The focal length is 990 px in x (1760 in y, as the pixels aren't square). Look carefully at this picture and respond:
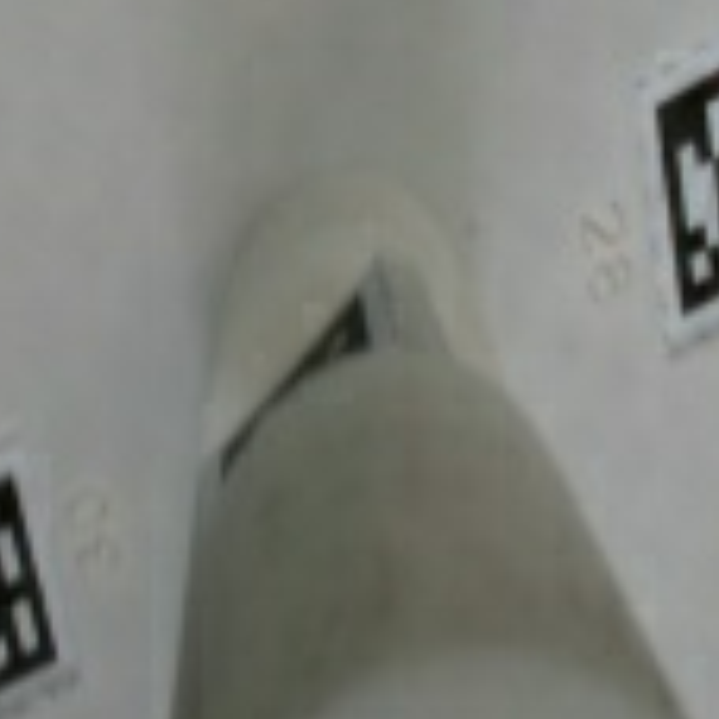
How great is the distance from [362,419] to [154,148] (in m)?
0.075

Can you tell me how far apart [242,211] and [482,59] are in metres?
0.039

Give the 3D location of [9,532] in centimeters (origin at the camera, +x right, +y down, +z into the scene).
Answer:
(-5.7, 1.6, 15.9)

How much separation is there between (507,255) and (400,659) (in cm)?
10.0

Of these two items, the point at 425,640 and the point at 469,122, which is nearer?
the point at 425,640

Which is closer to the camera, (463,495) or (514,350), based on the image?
(463,495)

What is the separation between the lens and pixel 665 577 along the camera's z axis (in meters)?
0.169

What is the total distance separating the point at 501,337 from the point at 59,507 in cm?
7.3

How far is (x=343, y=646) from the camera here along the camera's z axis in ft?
0.212

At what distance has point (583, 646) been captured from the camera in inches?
2.59

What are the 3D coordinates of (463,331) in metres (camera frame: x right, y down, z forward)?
(0.016, -0.002, 0.156)

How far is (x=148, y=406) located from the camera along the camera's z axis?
0.517ft

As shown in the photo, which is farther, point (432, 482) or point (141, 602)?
point (141, 602)

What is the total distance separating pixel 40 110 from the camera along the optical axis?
0.490 ft

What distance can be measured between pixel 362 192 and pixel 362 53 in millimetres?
12

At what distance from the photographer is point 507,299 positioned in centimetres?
16.0

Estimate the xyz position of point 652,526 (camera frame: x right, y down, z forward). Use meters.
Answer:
(0.049, 0.016, 0.167)

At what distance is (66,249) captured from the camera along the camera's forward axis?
0.502 ft

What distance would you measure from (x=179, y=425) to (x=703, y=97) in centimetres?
8.6

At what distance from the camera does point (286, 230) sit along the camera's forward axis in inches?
5.96

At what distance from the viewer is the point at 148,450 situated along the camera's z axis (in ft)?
0.520
